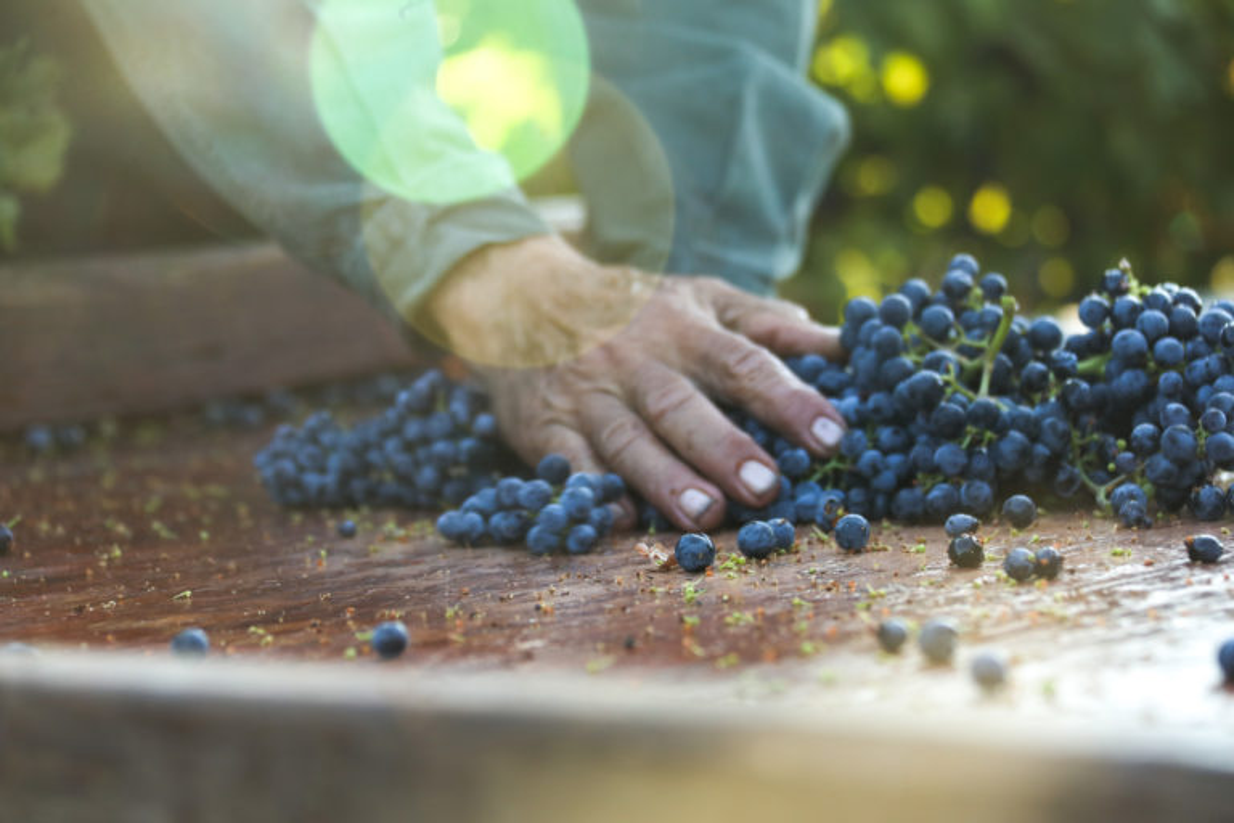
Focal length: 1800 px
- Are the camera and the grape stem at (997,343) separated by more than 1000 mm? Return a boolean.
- False
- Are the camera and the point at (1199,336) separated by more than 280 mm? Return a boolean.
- True
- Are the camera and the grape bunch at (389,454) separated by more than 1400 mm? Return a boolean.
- False
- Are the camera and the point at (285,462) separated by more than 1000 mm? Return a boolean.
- False
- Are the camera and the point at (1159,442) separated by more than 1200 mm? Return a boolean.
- False
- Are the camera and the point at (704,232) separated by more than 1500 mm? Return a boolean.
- False
